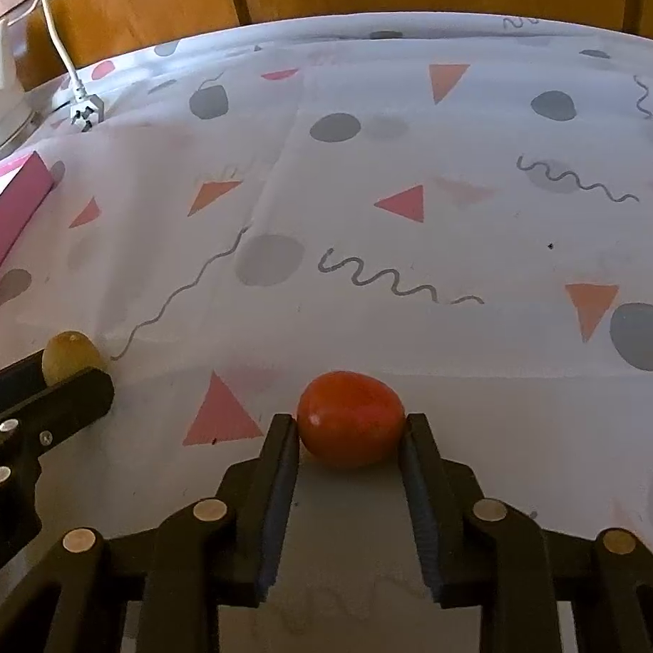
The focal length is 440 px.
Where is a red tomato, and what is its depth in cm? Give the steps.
Location: (351, 418)
Endpoints: (295, 412), (402, 430)
Span in the image = sqrt((402 - 295)**2 + (430 - 412)**2) = 109 px
Physical span ~ 2.9 cm
Distance = focal length * physical span / span in the image = 440 * 2.9 / 109 = 11.7 cm
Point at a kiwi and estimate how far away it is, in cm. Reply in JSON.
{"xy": [72, 355], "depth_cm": 13.9}
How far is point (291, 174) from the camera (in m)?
0.225
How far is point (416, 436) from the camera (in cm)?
10.5
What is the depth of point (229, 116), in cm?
27.5
